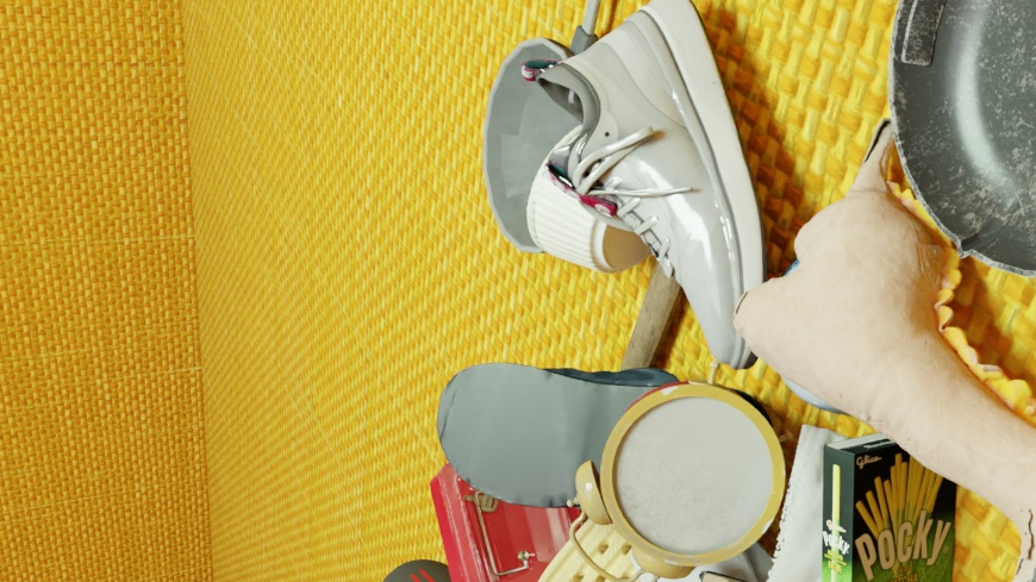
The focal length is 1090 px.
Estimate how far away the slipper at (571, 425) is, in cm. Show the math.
Edge pixels: (454, 377), (673, 383)
Real span across the view ≈ 16.8 cm
Span in the image = sqrt((673 - 454)^2 + (383 - 377)^2) = 219 px
Distance = focal length * real span / span in the image = 1090 * 16.8 / 219 = 83.6 cm
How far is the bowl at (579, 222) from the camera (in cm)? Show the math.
Edge pixels: (559, 141), (633, 266)
Real span across the view ≈ 11.0 cm
Span in the image = sqrt((633 - 559)^2 + (266 - 141)^2) = 145 px
Distance = focal length * real span / span in the image = 1090 * 11.0 / 145 = 82.7 cm
